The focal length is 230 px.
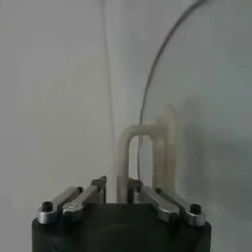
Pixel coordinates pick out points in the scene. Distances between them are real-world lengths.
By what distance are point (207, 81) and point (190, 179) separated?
11.6cm

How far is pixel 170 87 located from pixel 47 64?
363mm

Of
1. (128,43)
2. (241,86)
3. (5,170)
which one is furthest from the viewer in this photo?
(5,170)

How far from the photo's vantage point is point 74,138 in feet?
1.72

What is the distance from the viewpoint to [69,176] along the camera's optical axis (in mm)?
520

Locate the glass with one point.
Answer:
[228, 137]

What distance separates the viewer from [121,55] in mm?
430

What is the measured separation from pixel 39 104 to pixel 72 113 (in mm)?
80

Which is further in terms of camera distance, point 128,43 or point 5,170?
point 5,170

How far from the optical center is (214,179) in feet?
0.65

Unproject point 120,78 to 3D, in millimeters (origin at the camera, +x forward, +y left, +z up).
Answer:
(449, 11, 94)

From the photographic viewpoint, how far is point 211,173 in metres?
0.20

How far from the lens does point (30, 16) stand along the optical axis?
509mm

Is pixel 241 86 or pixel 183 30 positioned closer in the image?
pixel 241 86

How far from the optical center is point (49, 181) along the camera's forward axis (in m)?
0.51

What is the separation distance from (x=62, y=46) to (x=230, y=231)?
494 mm

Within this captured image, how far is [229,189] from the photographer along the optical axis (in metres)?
0.18

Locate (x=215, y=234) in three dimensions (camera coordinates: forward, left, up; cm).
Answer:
(20.2, -7.7, -9.5)
